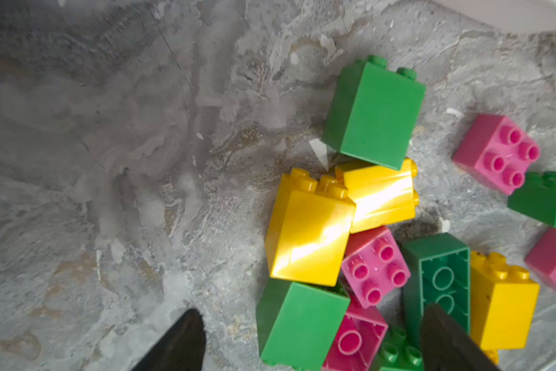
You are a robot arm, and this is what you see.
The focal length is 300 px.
Operator: If the left and right halves of the photo were swapped, would the pink brick seen at <376, 272> end up in the left half?
(A) yes
(B) no
Robot: (A) yes
Operator: Suppose the image is mirrored top-to-bottom; is the green lego seen at <379, 97> then positioned higher in it than the green brick seen at <301, 312>?
(A) no
(B) yes
Robot: (A) no
